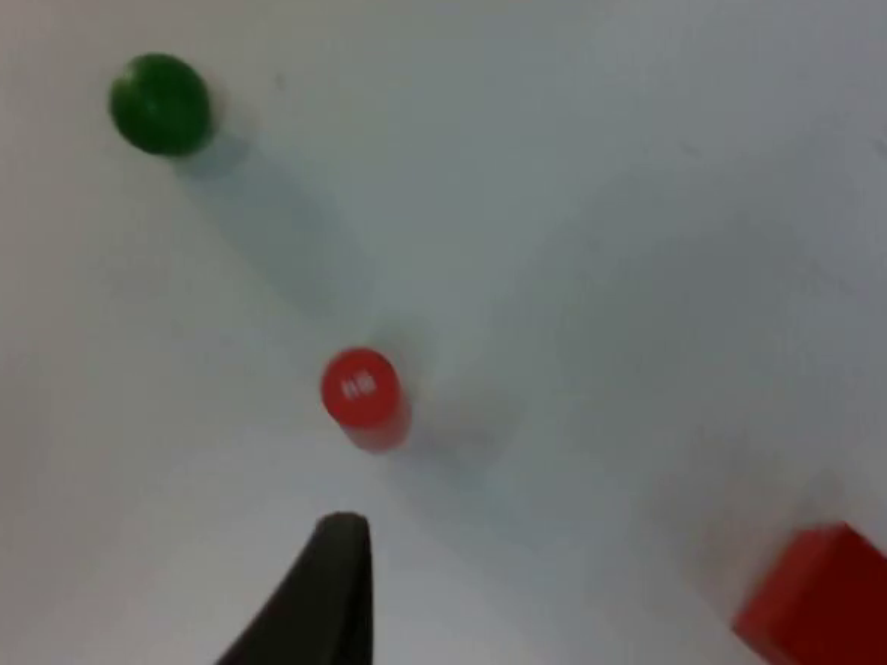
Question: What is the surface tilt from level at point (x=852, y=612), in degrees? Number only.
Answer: 6

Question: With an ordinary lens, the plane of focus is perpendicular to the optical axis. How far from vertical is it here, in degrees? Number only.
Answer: 73

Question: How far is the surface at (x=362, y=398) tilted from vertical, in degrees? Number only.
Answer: 81

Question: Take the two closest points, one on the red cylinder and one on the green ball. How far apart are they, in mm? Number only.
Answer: 126

